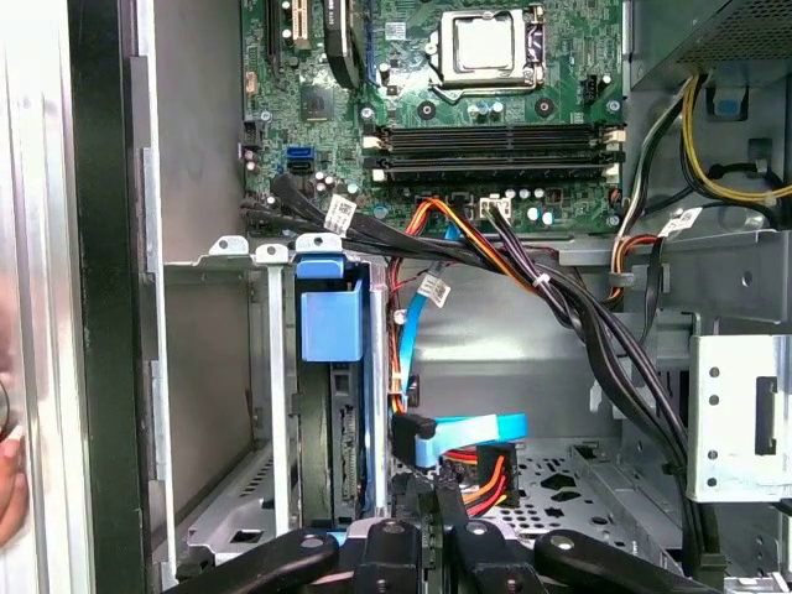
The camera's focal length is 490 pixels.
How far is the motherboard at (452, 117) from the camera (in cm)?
31.7
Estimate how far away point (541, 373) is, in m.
0.338
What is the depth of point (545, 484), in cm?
29.0
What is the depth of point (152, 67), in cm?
17.1
